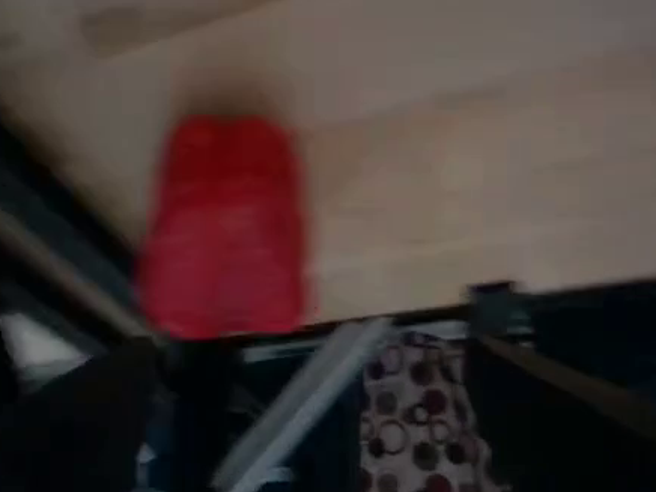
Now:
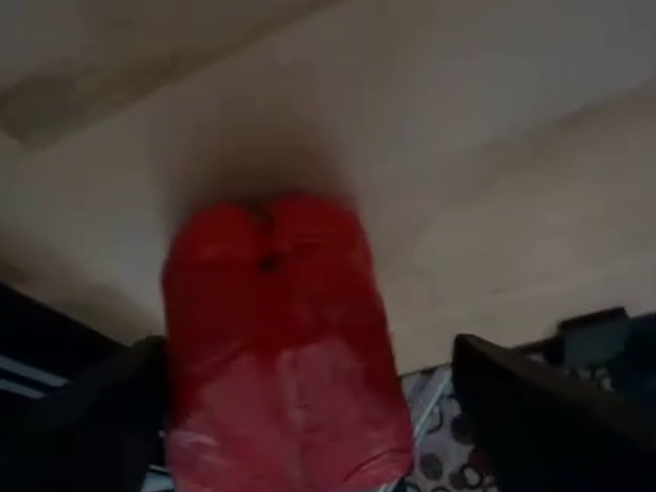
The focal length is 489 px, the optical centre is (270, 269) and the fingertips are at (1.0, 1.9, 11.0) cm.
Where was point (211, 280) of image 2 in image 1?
[189, 158]
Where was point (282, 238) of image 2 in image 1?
[240, 139]
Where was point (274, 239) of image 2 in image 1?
[230, 139]
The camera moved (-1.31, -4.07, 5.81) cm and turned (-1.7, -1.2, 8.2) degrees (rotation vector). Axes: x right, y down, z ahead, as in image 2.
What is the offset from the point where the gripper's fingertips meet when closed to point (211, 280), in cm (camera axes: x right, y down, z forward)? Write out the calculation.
Match in image 1: (189, 158)
Lens distortion: small
Without the rotation = (189, 158) rotated by (1.7, 1.2, -8.2) degrees = (183, 155)
Disparity in y = 155 - 280 = -125 px
Pixels from centre = 155 - 269 = -114 px
Depth = (focal length × move down - pixels from centre × move ahead) / disparity = (489 × (-4.07) - (-114) × 5.81) / (-125) = (-1990.23 - (-662.34)) / (-125) = -1327.89 / (-125) = 10.6 cm
Right of the camera = (x - centre x) × depth / focal length = (211 - 270) × 10.6 / 489 = -1.3 cm
Down from the camera = (y - centre y) × depth / focal length = (280 - 269) × 10.6 / 489 = 0.2 cm
From the fingertips = (right, down, depth) - fingertips = (-1.3, 0.2, 10.6) - (1.0, 1.9, 11.0) = (-2.3, -1.7, -0.4) cm
Would the fingertips close on that exact spot? maybe
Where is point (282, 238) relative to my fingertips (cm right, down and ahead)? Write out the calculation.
Match in image 1: (240, 139)
Lens distortion: small
Without the rotation = (240, 139) rotated by (1.7, 1.2, -8.2) degrees = (231, 129)
Disparity in y = 129 - 238 = -109 px
Pixels from centre = 129 - 269 = -140 px
Depth = (focal length × move down - pixels from centre × move ahead) / disparity = (489 × (-4.07) - (-140) × 5.81) / (-109) = (-1990.23 - (-813.4)) / (-109) = -1176.83 / (-109) = 10.8 cm
Right of the camera = (x - centre x) × depth / focal length = (282 - 270) × 10.8 / 489 = 0.3 cm
Down from the camera = (y - centre y) × depth / focal length = (238 - 269) × 10.8 / 489 = -0.7 cm
From the fingertips = (right, down, depth) - fingertips = (0.3, -0.7, 10.8) - (1.0, 1.9, 11.0) = (-0.7, -2.6, -0.2) cm
Would the fingertips close on that exact spot? no
